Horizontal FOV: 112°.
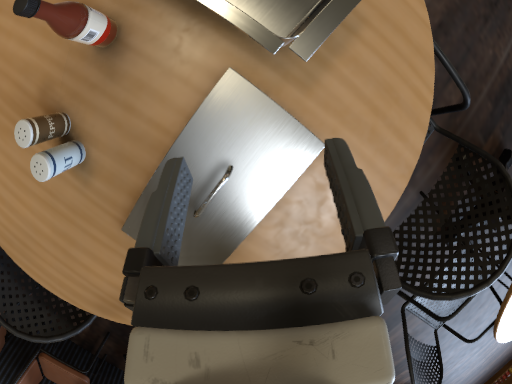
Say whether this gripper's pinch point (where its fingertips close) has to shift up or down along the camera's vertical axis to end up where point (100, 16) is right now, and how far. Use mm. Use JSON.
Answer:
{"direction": "up", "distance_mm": 210}

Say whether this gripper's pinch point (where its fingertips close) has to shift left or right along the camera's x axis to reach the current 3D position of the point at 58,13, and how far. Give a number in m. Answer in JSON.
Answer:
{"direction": "left", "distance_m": 0.209}

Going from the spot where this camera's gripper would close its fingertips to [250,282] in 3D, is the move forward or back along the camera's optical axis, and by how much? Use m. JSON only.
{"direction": "back", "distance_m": 0.063}

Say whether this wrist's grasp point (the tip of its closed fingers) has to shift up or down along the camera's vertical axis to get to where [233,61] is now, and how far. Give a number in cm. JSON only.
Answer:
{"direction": "up", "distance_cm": 16.3}

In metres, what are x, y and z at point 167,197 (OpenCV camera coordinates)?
(-0.038, 0.002, 0.108)

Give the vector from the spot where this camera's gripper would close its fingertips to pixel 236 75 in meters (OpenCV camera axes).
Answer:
(-0.026, -0.142, 0.201)

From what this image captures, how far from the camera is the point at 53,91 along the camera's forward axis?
319 mm

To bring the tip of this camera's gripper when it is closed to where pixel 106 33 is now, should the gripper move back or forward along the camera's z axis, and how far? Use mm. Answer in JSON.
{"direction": "forward", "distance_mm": 140}

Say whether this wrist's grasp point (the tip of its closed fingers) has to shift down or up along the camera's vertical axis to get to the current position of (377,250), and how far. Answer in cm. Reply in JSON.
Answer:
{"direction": "down", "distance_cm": 3.5}

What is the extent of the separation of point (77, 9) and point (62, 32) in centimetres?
3.1

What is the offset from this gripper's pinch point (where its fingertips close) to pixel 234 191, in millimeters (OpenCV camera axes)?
(-31, 16, 259)

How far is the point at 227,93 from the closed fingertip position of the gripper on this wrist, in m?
0.243

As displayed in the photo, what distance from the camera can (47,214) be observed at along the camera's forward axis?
39.3 centimetres

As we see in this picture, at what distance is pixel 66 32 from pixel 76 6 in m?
0.033

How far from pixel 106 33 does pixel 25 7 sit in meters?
0.151

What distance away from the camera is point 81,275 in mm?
443

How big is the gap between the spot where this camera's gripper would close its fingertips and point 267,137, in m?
0.241

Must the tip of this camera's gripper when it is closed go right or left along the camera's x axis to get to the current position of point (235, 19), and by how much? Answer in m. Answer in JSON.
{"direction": "left", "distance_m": 0.020}

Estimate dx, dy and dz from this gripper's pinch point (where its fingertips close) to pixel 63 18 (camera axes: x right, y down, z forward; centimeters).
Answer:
(-20.8, -17.2, 5.5)

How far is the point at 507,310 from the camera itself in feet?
2.022
